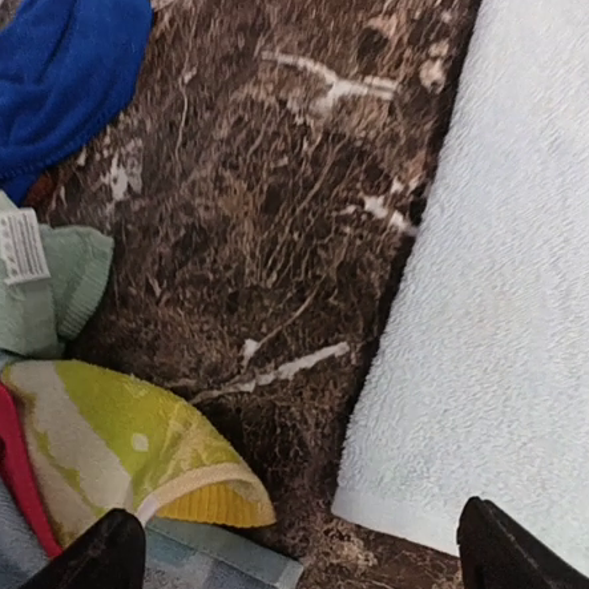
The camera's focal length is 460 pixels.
Which direction in the image, down or up, should the royal blue towel at pixel (56,76) be moved toward the yellow towel at pixel (115,442)?
Answer:
down
In terms of the image's left and right, which way does the yellow towel at pixel (115,442) go to reach the small white label?
Answer:
left
Which way should the gripper move sideways to get away from the royal blue towel at pixel (56,76), left or right?
Answer:
right
Starting from the small white label, which way in the image do you go to reach the yellow towel at pixel (115,442): up or down?
Answer:
down
If the gripper moves 4 centimetres forward, will its fingertips overshoot the yellow towel at pixel (115,442)? Return a boolean.
Answer:
false
